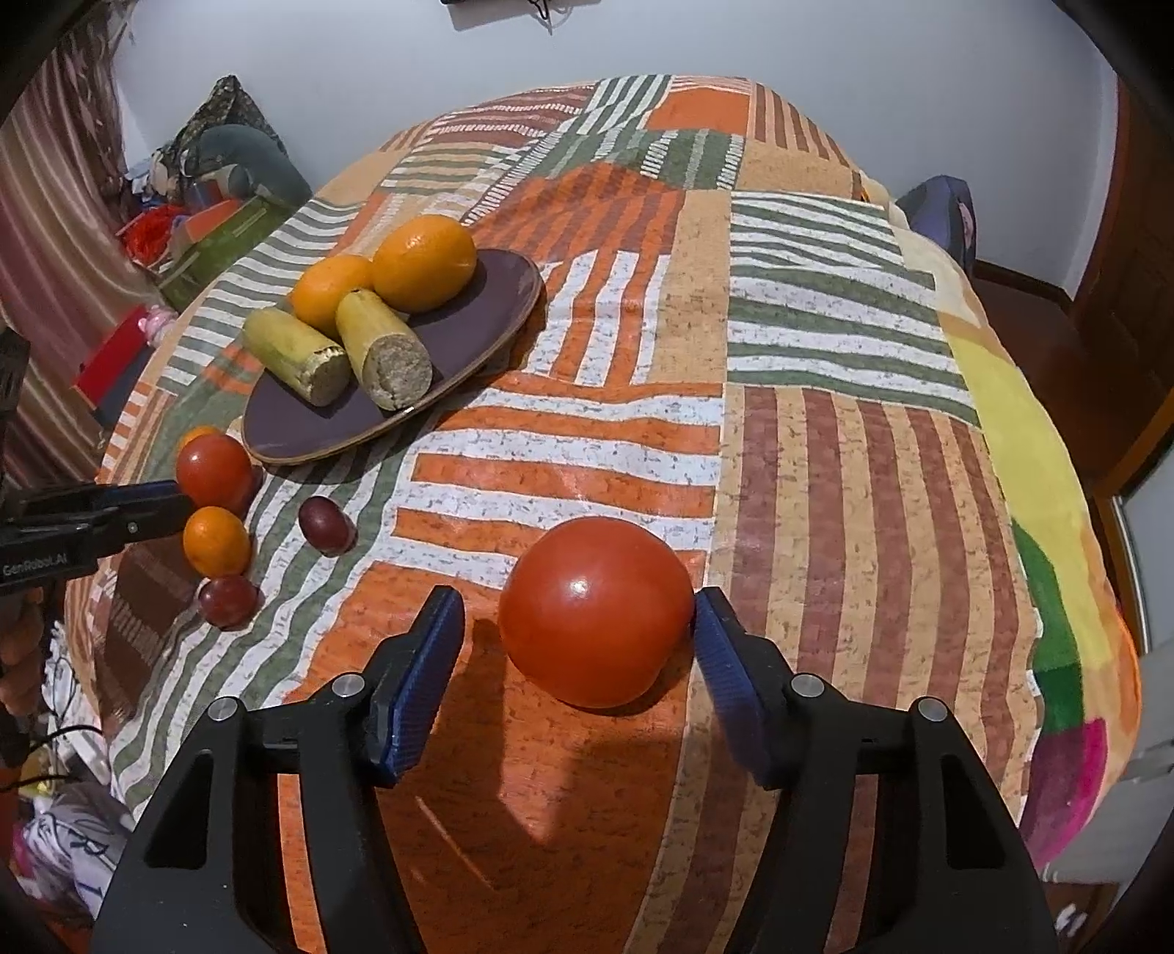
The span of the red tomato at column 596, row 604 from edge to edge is 4.4 cm.
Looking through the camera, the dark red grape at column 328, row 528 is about 15.6 cm away.
